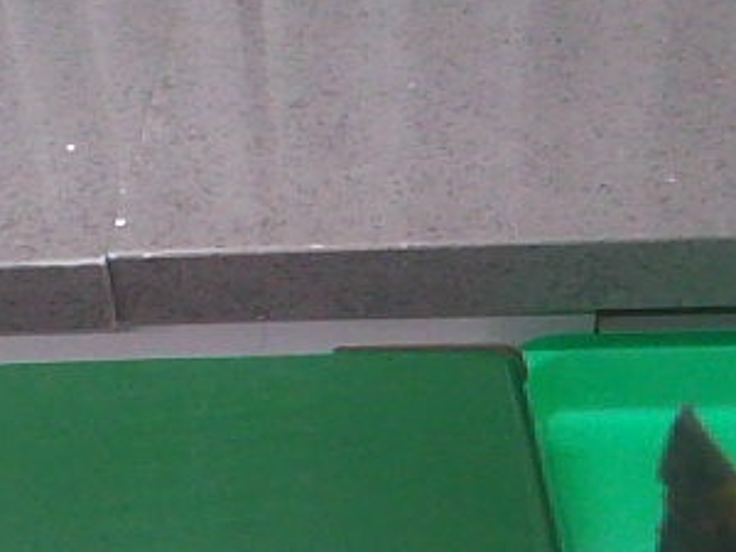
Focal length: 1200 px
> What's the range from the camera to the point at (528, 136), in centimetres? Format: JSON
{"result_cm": 62.8}
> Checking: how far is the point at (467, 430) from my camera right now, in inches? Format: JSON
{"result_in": 19.0}
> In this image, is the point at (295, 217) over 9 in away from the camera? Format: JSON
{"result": true}
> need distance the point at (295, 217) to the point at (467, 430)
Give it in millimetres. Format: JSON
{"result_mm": 144}
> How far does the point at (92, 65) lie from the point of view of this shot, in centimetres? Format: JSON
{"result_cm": 72.5}
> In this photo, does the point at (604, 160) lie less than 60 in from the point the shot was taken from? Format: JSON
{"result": true}
